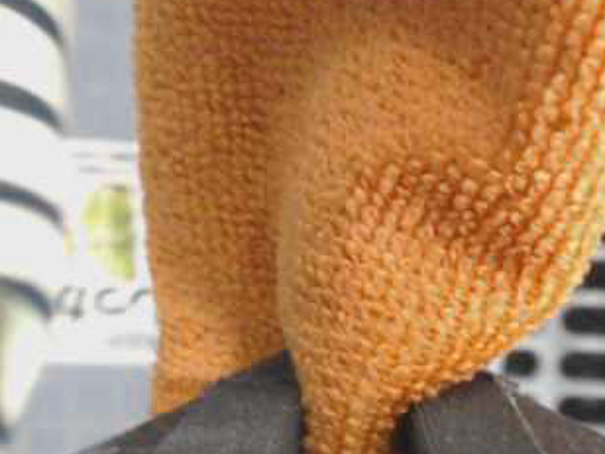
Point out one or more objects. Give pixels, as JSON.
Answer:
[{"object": "orange cloth", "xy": [409, 142]}]

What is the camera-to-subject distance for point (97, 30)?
33.4 cm

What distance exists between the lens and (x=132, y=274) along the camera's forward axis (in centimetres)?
33.0

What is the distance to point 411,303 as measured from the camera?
119 millimetres

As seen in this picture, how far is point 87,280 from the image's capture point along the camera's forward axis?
1.081 ft

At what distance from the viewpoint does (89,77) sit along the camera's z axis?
1.091 feet

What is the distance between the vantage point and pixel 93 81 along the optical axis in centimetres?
33.3

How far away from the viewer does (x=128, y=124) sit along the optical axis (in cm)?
33.2

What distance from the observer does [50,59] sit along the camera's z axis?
287mm
